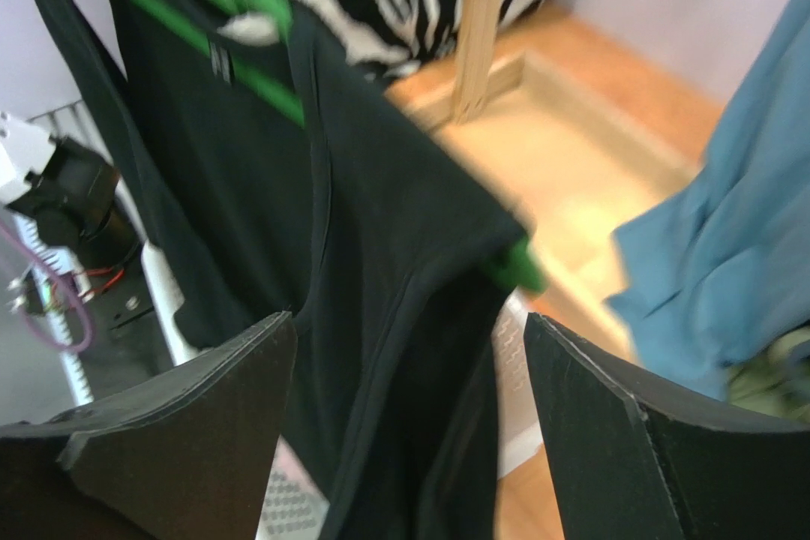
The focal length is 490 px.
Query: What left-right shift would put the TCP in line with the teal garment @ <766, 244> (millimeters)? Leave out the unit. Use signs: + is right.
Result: 294
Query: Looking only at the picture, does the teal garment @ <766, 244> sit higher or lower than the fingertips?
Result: higher
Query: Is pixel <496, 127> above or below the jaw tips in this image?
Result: above
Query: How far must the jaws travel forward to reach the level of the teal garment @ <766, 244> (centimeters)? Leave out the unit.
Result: 18.7
